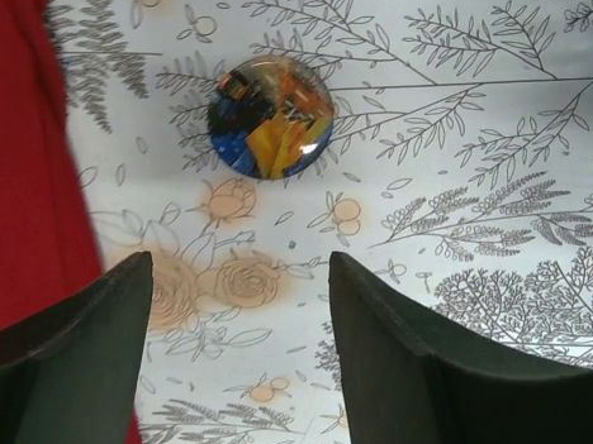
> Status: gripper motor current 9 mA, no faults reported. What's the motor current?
The gripper motor current is 9 mA.
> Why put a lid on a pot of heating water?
To boil it faster
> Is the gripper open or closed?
It's open
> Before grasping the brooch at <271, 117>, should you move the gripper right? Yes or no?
Yes.
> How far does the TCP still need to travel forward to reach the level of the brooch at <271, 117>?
1.9 inches.
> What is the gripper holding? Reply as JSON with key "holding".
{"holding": null}
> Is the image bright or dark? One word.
Bright
